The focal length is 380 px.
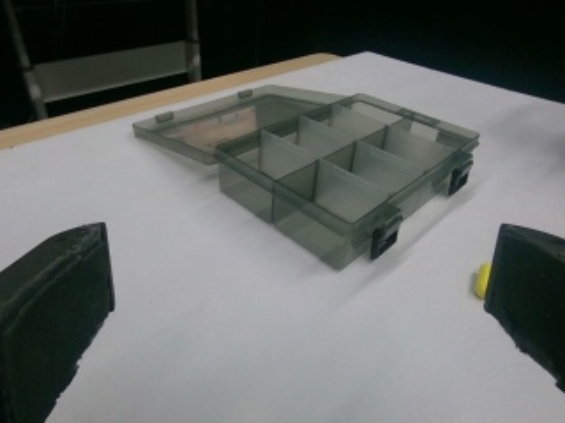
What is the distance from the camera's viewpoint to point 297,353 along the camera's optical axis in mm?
209

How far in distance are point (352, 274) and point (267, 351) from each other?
8.2 centimetres

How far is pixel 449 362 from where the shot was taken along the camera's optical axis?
21.2 centimetres

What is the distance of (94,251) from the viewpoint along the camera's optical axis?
0.248 ft

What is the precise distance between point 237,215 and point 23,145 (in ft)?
0.776

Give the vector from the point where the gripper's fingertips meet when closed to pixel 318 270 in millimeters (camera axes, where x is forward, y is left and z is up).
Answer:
(145, -20, -32)

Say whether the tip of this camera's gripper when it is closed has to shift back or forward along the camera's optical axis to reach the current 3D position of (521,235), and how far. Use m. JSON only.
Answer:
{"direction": "back", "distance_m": 0.032}

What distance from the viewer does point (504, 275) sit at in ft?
0.278

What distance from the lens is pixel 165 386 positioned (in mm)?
188

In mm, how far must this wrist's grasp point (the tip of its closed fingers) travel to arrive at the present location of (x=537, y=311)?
60

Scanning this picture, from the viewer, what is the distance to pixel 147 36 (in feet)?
5.685

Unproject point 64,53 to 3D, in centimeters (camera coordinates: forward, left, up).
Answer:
(161.2, 94.9, 68.7)

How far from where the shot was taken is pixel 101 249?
0.078 meters

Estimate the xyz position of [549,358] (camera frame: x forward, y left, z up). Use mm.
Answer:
(76, -51, -28)

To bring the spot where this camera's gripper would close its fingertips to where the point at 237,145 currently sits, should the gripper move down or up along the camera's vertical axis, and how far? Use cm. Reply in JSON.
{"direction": "up", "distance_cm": 6.2}

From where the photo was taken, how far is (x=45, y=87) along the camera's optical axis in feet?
5.031

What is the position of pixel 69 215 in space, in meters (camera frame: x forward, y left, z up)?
(0.283, 0.162, -0.003)

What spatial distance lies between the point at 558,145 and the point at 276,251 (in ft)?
1.210

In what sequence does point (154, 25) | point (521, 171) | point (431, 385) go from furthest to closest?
point (154, 25)
point (521, 171)
point (431, 385)

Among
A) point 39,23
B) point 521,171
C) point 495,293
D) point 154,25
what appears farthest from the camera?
point 154,25

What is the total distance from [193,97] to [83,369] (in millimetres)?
410

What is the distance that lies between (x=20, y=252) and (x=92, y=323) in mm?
225

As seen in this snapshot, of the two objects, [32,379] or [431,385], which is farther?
[431,385]

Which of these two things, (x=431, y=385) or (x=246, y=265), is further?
(x=246, y=265)

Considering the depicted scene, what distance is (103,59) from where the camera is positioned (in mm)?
1626

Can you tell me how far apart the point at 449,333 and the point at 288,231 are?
120 mm
